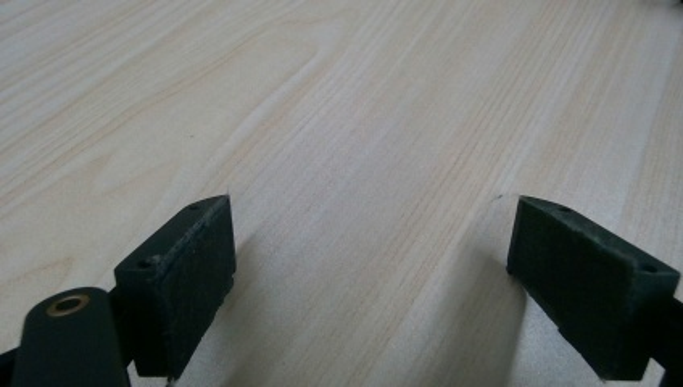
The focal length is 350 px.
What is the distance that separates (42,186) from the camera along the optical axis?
11.5cm

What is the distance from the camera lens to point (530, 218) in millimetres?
83

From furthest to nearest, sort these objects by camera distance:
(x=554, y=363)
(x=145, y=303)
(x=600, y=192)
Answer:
(x=600, y=192) → (x=554, y=363) → (x=145, y=303)

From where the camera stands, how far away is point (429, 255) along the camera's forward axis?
0.105 m

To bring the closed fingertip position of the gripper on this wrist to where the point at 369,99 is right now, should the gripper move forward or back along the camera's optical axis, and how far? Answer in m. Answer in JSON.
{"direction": "forward", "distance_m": 0.020}

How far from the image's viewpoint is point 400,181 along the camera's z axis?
4.58 inches

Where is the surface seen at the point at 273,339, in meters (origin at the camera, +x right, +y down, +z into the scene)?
(-0.018, 0.039, 0.094)

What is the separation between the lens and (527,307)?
0.098m

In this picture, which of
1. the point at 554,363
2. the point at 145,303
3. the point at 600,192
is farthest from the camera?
the point at 600,192

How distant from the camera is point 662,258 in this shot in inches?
4.11

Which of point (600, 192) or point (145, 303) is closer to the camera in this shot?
point (145, 303)

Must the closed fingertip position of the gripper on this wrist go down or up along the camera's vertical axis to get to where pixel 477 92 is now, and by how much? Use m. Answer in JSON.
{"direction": "up", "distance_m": 0.047}

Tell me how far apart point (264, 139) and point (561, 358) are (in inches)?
4.36

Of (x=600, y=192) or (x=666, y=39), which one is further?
(x=666, y=39)

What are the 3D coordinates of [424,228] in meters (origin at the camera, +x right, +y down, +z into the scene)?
(0.026, 0.011, 0.108)

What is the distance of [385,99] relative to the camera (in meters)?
0.133

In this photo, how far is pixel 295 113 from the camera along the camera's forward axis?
0.130 m

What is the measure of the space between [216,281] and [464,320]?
66 mm

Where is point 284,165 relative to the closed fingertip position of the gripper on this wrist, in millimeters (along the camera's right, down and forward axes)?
(-29, -17, 6)

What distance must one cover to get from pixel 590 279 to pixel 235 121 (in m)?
0.114

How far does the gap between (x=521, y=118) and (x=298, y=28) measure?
9.9 centimetres

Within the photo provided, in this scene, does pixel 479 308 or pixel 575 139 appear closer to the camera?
pixel 479 308

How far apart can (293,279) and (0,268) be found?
0.284 ft

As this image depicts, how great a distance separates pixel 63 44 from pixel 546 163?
19.8 centimetres

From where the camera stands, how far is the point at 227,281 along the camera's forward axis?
3.54 inches

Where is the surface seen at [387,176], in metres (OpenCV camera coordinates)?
(0.015, -0.006, 0.117)

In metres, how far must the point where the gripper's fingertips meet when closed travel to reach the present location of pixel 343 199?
0.011
